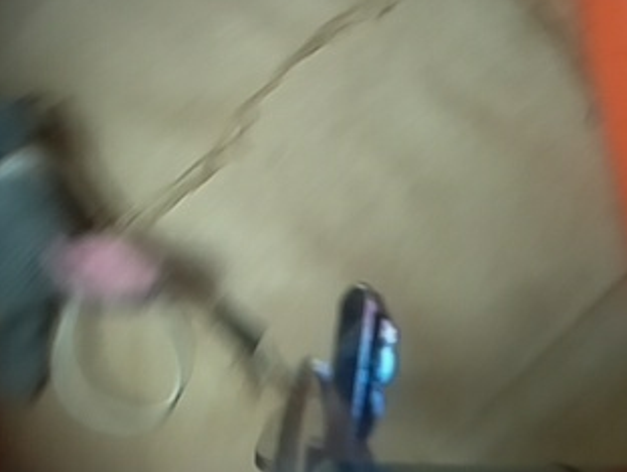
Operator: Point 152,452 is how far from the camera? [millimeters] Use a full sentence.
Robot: The distance from the camera to point 152,452 is 164mm.
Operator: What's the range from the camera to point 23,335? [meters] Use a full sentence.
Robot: The estimated depth of point 23,335 from the camera is 0.160m.
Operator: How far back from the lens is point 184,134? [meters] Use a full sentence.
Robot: The camera sees point 184,134 at a depth of 0.169m.
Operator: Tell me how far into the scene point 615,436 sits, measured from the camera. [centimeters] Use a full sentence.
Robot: From the viewpoint of this photo, point 615,436 is 15.1cm away.
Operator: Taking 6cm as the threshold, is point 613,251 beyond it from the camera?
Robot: yes
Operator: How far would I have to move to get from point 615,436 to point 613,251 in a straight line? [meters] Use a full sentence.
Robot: The vector from point 615,436 to point 613,251 has a length of 0.042m.
